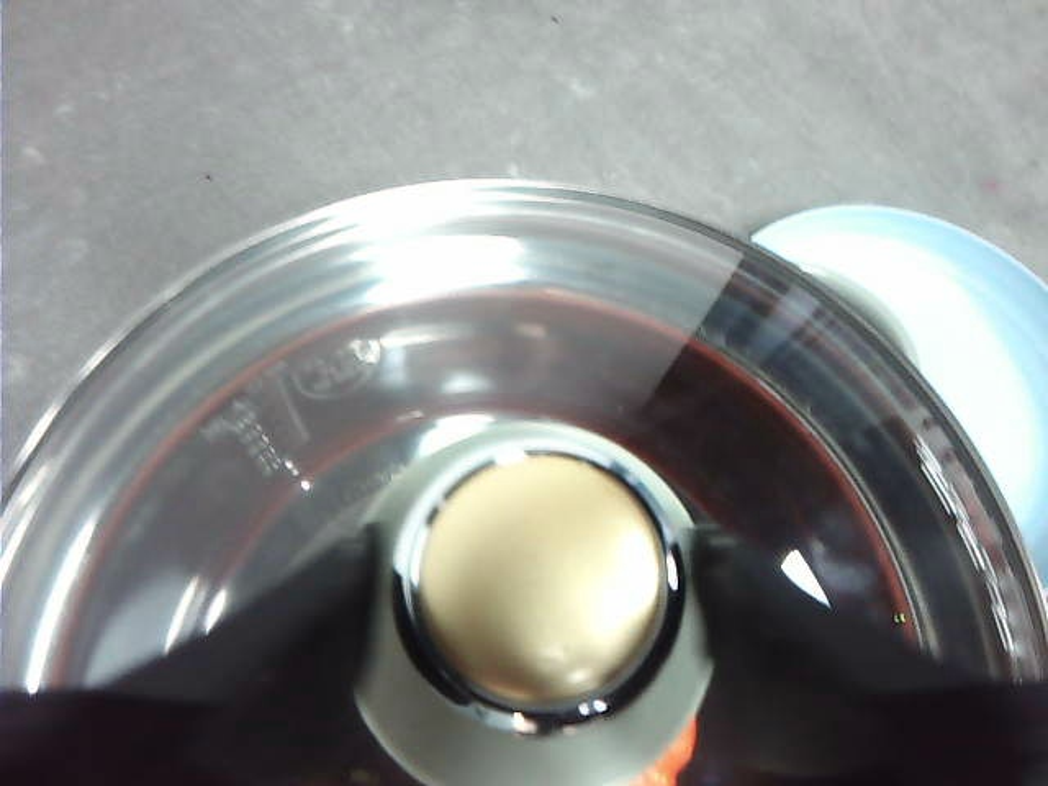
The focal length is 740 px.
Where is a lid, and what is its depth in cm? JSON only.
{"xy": [413, 351], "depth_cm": 21.6}
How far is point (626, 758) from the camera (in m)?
0.119
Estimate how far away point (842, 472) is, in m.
0.196
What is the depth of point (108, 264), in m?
0.361
